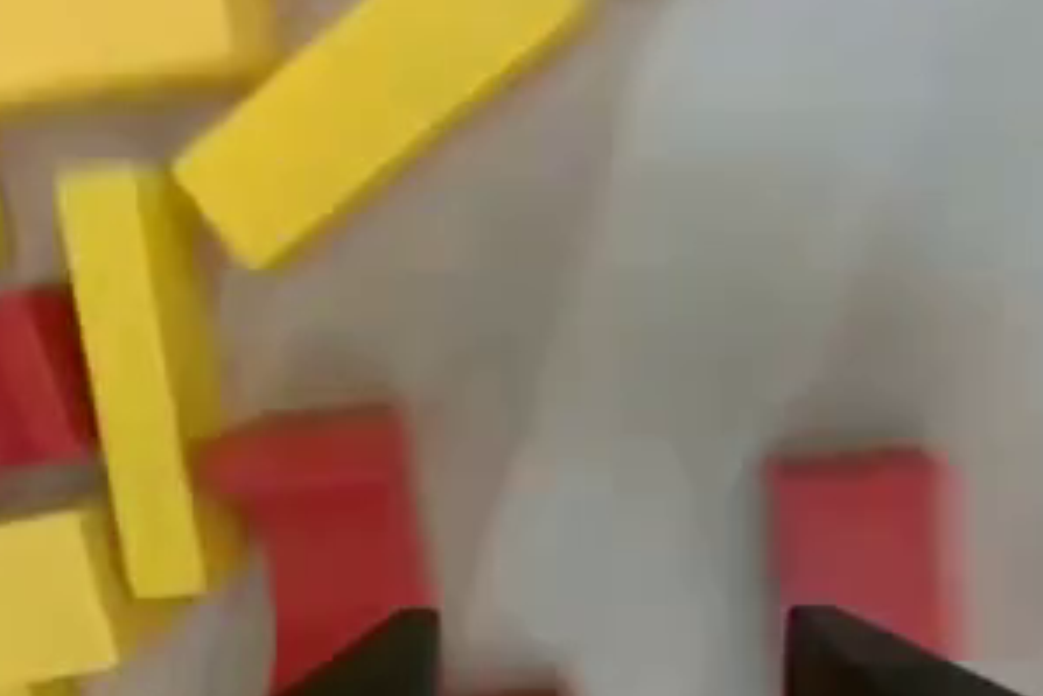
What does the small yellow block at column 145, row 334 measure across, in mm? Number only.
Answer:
23
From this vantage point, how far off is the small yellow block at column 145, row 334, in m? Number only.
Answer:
0.197
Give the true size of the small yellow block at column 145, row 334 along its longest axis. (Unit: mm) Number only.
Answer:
75
